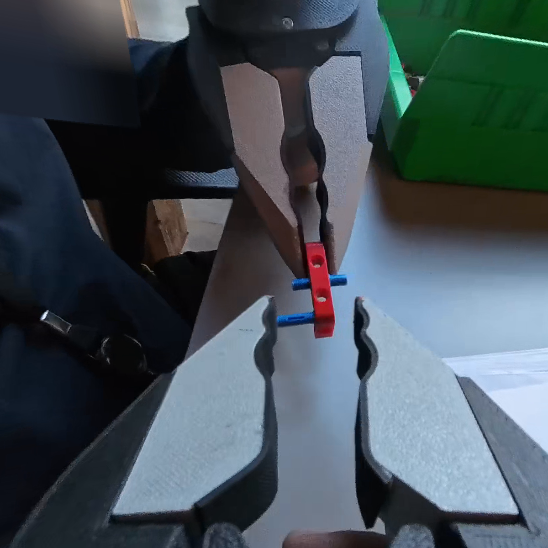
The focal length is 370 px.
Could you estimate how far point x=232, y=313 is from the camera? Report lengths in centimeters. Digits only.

21.5

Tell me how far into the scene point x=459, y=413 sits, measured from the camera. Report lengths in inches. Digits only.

2.9

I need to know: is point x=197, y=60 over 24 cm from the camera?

No

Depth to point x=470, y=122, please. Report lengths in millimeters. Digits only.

261

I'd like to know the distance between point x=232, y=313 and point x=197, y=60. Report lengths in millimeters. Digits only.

121

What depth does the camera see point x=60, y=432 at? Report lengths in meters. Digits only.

0.196

